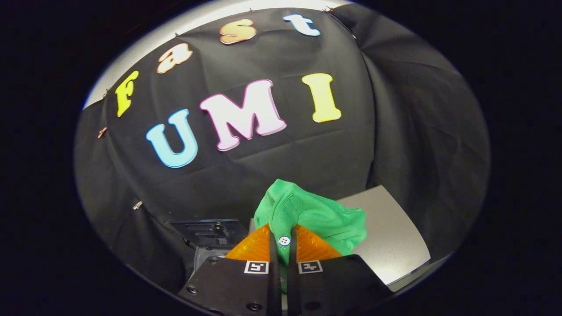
need distance point 174,205 to the white button at pixel 284,240
Give it in meters.
1.070 m

Range to the white button at pixel 284,240 (meters)?
0.103 m

Calculate the distance from point 390,224 to point 392,208. Give it in meters.
0.053 m

Depth of point 390,224 from the viewer (meters)?
0.220 m

which is deeper point 293,116 or point 371,161
point 371,161

Checking: how far is point 270,72 from point 186,212 (meters)?
1.148 m

What distance is point 270,72 from the camera at (meters)?
0.565 m

What's the depth of point 186,212 in this frame (meters)?
0.813 m

